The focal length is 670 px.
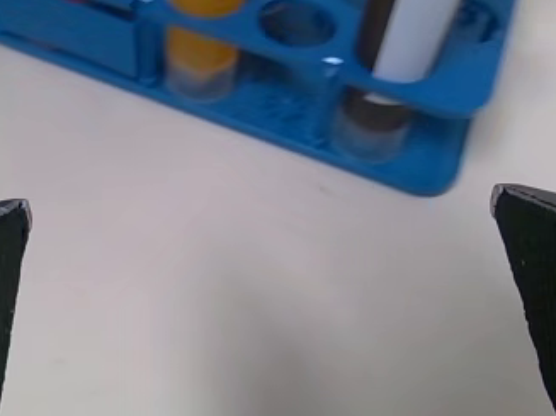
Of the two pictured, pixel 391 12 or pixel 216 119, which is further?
pixel 216 119

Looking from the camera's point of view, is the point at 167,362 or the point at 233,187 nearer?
the point at 167,362

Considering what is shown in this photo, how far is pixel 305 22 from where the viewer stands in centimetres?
24.2

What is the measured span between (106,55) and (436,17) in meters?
0.123

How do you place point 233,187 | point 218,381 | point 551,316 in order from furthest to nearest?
point 233,187, point 218,381, point 551,316

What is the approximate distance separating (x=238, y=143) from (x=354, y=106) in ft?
0.151

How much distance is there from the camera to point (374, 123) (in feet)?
0.770

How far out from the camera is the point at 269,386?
7.70 inches

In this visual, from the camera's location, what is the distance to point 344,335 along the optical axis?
0.207 m

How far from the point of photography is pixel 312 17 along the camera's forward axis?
24.1 cm

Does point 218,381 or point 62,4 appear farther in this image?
point 62,4

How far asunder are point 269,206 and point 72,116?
0.277ft

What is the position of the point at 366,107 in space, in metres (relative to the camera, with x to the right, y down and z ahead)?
(0.029, -0.034, 0.230)

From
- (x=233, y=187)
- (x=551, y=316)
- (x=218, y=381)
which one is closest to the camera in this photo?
(x=551, y=316)

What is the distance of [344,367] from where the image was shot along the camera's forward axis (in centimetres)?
20.1

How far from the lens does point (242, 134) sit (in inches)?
9.98

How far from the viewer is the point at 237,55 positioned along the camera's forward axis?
0.257 metres

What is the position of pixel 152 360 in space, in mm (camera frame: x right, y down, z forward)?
(-37, 44, 196)

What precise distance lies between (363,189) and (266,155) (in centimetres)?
3.7

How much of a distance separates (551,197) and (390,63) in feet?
0.420

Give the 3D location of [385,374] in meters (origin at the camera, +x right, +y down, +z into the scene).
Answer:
(0.030, 0.048, 0.200)

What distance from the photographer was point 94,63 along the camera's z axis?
26.1 cm

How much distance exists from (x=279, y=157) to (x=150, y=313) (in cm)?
7.8
